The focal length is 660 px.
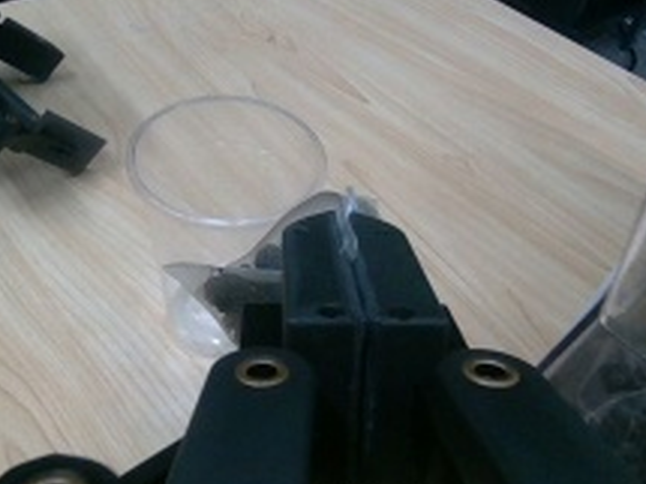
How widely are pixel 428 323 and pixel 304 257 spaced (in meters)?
0.026

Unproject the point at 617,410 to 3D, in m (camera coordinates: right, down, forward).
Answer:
(0.081, 0.046, 0.186)

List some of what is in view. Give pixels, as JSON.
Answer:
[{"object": "clear round cup", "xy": [229, 157]}, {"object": "small clear plastic packet", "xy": [229, 290]}]

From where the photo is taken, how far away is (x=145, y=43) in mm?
439

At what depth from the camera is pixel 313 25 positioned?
0.485 m

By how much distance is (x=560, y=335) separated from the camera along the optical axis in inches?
12.56

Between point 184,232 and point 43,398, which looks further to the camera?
point 43,398

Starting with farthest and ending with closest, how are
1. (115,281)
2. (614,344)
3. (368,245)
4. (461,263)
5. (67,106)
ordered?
(67,106) → (461,263) → (115,281) → (614,344) → (368,245)

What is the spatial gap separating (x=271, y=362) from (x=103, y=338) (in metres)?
0.224

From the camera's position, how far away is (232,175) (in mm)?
277

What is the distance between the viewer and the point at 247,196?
0.919 feet

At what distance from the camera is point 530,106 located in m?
0.449

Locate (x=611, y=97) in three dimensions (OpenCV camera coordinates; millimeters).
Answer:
(199, -100, 469)

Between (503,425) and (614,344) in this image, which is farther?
(614,344)

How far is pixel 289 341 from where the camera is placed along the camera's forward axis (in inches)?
3.20

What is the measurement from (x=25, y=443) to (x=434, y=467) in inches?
8.43

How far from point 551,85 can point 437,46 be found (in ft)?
0.279

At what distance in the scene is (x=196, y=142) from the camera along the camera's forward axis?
0.261 m
